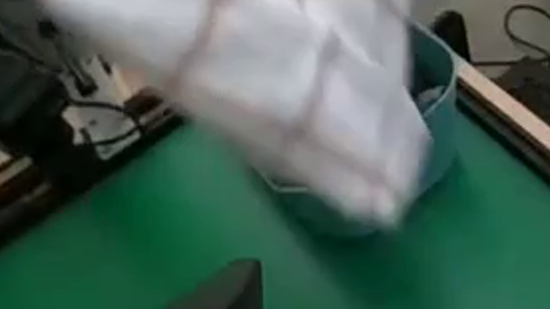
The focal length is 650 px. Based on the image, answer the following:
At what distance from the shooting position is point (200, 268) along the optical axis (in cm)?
64.9

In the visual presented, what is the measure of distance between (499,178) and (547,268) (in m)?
0.101

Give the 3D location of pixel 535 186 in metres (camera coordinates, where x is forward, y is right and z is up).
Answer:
(0.559, 0.235, -0.029)

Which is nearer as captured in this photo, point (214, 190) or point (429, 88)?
point (429, 88)

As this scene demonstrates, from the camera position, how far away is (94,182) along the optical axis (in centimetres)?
77.9

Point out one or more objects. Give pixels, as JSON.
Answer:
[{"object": "teal basket", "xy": [433, 84]}]

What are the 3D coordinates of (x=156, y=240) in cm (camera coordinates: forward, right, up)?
(69.3, -12.0, -9.0)

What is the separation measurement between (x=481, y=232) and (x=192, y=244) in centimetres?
29.0

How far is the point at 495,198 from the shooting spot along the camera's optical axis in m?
0.568

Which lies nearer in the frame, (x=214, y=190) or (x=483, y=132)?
(x=483, y=132)

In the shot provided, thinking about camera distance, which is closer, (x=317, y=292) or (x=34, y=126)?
(x=317, y=292)

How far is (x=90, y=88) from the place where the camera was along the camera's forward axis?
844 millimetres

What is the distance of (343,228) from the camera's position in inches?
22.46

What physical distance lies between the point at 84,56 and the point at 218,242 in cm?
35.9

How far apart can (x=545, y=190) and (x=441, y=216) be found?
9.6cm

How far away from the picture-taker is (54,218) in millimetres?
770

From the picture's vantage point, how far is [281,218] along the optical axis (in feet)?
2.122

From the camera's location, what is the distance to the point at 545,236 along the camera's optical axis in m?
0.526
